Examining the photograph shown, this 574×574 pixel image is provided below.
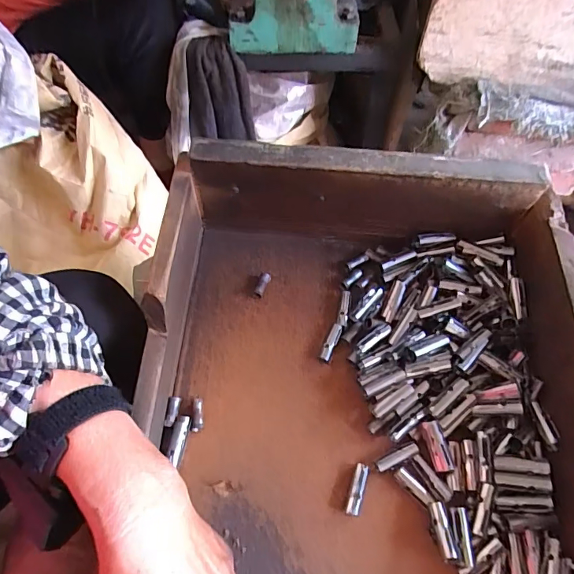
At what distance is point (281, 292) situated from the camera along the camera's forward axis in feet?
1.412

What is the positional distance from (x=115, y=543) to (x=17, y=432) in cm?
8.7

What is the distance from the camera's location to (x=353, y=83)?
0.871m

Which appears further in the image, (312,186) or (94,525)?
(312,186)

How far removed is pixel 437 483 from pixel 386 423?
5.6cm

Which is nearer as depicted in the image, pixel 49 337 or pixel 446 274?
pixel 49 337

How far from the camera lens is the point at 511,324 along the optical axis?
374mm

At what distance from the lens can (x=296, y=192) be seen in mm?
407

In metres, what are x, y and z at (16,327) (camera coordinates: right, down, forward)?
(-0.172, 0.025, 0.274)

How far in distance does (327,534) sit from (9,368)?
0.251 metres

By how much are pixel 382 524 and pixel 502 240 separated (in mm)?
274

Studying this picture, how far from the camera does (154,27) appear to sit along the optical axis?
2.438 feet

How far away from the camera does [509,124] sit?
2.403 ft

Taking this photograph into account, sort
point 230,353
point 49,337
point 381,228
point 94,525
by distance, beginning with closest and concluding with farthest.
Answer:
1. point 94,525
2. point 49,337
3. point 230,353
4. point 381,228

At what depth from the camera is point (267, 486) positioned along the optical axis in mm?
349

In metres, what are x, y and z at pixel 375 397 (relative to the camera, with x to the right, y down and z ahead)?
(0.072, 0.090, 0.369)

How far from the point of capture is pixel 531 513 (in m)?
0.332

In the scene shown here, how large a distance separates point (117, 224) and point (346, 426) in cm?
45.8

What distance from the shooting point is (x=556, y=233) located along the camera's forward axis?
37.5cm

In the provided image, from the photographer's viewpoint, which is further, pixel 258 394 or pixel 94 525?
pixel 258 394

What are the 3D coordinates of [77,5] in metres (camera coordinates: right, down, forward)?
(-0.358, -0.478, 0.738)

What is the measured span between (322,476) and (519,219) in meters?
0.283

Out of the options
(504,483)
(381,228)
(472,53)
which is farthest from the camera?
(472,53)
